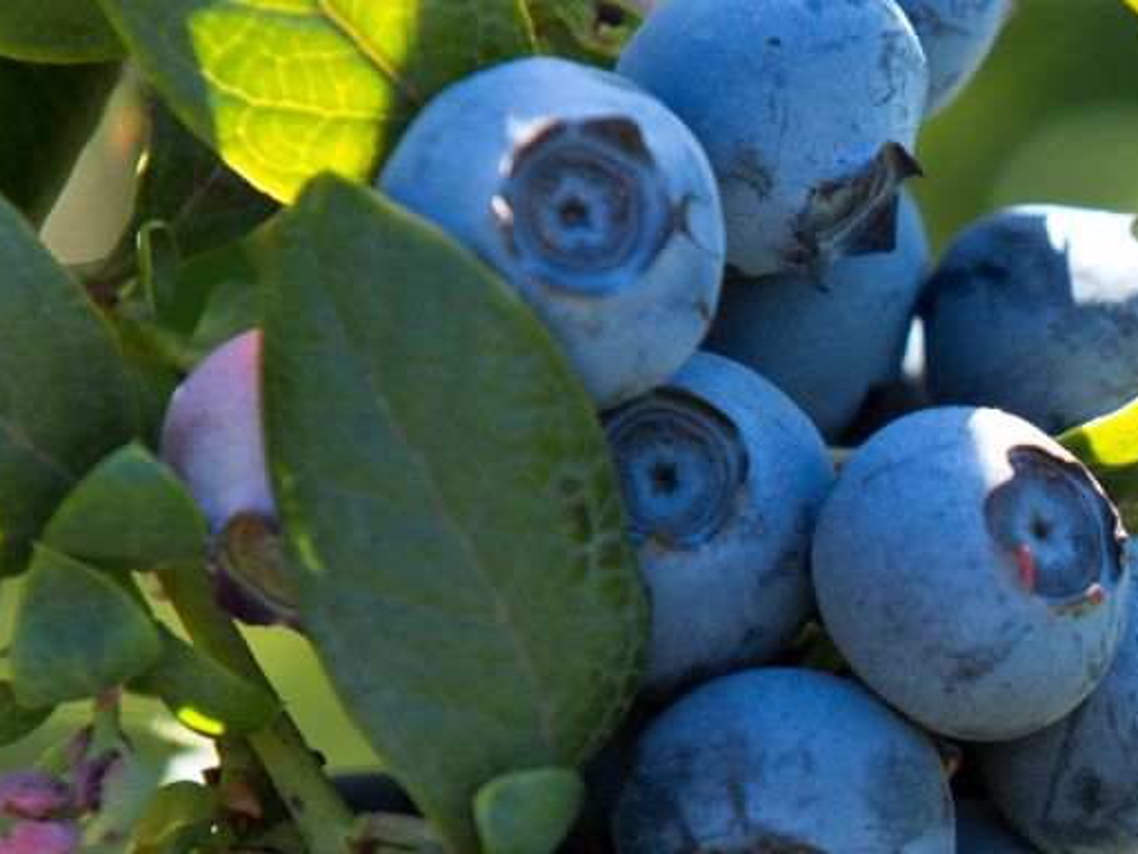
What is the direct line distance between the green leaf near 443,503 and the cluster of blueberries near 730,806 (cm)? Roughly is fine.
=> 2 centimetres.
How far is the spot at 396,299 from where the picture was taken (cm)? Roughly is fine.
=> 17 centimetres.
Let me know whether the green leaf near 443,503 is farther from the camera than 10 centimetres. Write 1 for yes and 0 for no.
=> 1
How far is the spot at 592,361 from where the picture was taken (cm)? Roughly is fine.
=> 18 centimetres.
